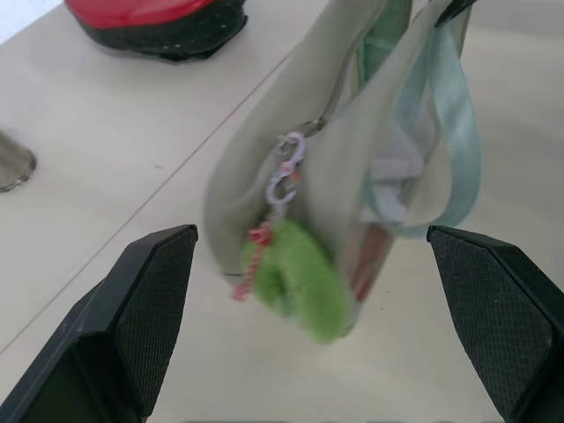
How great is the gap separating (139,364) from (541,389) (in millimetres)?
73

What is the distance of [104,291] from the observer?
6.4 centimetres

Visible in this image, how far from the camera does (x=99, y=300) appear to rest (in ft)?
0.20

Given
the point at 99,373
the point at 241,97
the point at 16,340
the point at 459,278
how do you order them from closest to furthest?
the point at 99,373
the point at 459,278
the point at 16,340
the point at 241,97

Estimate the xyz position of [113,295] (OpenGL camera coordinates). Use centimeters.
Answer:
(-3.1, -1.5, -6.3)

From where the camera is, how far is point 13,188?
0.38 meters

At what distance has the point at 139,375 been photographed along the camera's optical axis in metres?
0.06

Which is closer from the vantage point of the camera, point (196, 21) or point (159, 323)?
point (159, 323)

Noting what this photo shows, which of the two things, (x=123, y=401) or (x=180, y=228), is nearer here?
(x=123, y=401)

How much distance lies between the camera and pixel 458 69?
15.9 centimetres

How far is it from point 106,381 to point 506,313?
7.6 cm

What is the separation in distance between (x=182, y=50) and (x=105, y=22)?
100 mm

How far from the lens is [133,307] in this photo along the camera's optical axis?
2.49 inches

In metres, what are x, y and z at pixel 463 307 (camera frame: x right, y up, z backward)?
(0.044, -0.023, -0.084)

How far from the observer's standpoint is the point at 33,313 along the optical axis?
301 millimetres

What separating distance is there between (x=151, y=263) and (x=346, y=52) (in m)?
0.14

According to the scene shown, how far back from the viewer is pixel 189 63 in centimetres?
45.4
